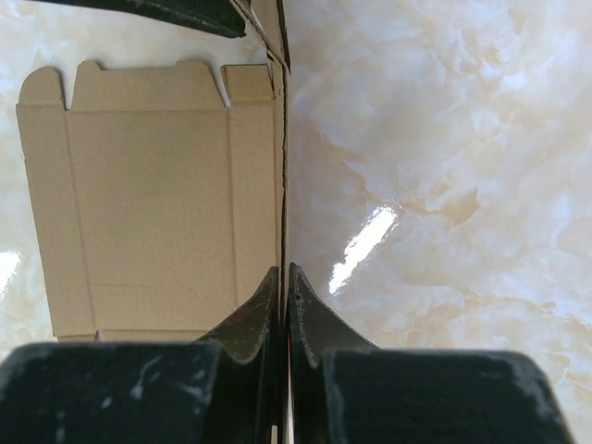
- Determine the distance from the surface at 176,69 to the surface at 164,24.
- 2.1 cm.
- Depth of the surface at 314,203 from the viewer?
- 19.1 cm.
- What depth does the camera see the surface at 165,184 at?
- 19.0 cm.
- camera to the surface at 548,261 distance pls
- 19.6 cm.
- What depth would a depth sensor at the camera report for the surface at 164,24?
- 17.3 cm.
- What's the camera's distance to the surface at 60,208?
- 19.4 cm.
